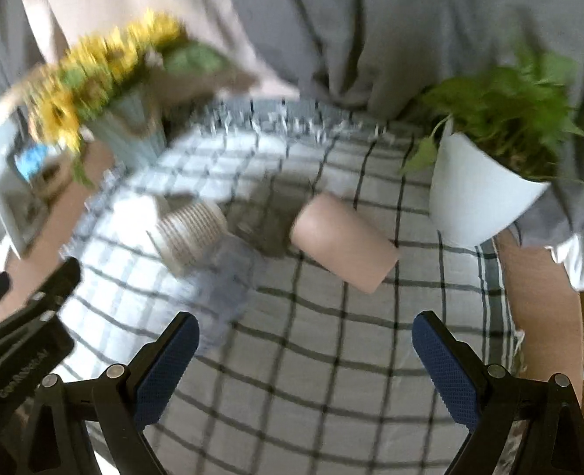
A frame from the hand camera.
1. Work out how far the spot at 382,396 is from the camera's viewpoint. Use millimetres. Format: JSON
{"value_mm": 230}
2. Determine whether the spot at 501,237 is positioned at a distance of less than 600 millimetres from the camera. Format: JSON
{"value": true}
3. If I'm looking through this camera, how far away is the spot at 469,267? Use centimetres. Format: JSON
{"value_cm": 29.1}
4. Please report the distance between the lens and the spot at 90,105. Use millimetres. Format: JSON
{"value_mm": 238}
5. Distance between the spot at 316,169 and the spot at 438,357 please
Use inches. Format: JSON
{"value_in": 13.5}
